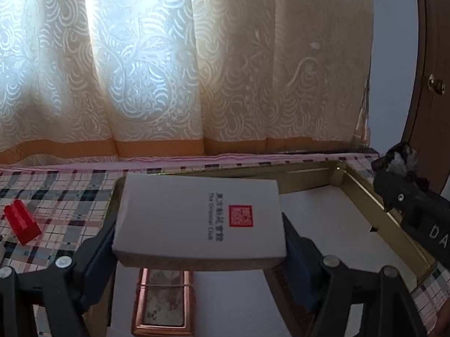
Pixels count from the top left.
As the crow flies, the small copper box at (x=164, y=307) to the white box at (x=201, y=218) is 9.0 cm.
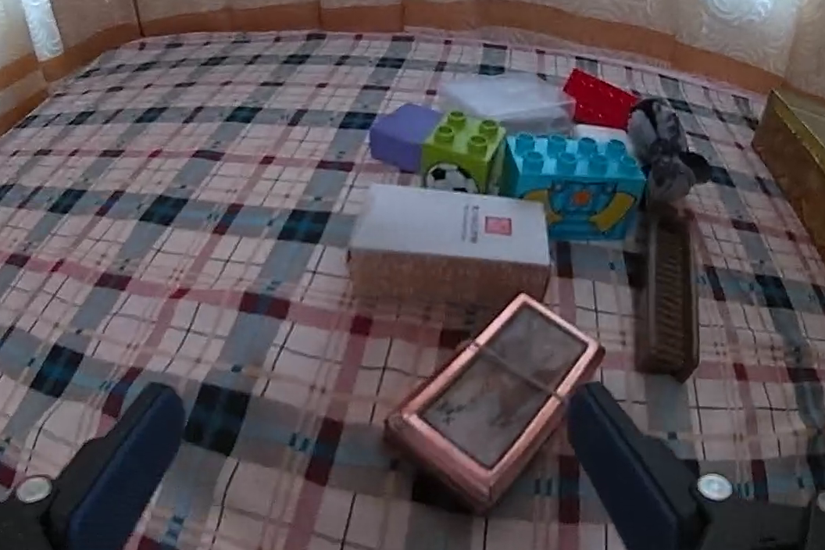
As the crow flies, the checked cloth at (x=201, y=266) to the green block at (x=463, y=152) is 12.9 cm.
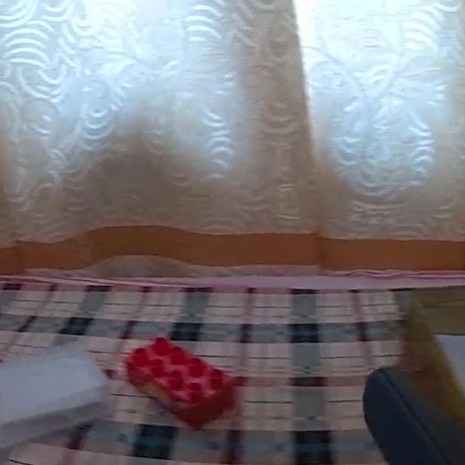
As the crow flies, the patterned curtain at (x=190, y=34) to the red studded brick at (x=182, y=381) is 24.8 cm.
